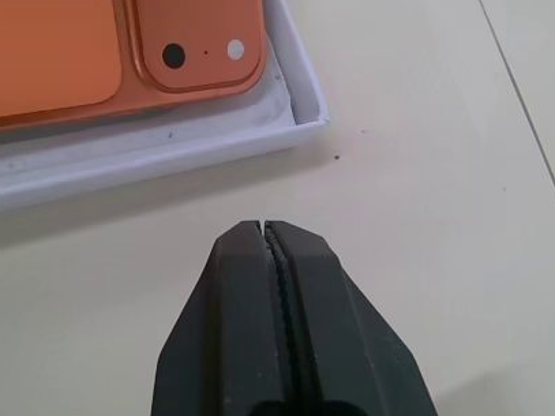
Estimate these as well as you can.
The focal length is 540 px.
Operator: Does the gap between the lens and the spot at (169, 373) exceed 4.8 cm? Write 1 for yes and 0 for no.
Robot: 1
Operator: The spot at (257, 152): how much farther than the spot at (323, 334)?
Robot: About 12.3 cm.
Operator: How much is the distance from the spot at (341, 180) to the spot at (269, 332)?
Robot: About 14.7 cm.
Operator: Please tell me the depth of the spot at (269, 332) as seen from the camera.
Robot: About 6.6 cm.
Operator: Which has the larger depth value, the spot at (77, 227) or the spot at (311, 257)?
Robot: The spot at (77, 227).
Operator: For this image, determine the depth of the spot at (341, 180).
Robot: About 20.9 cm.
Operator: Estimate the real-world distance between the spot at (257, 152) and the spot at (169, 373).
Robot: About 13.0 cm.
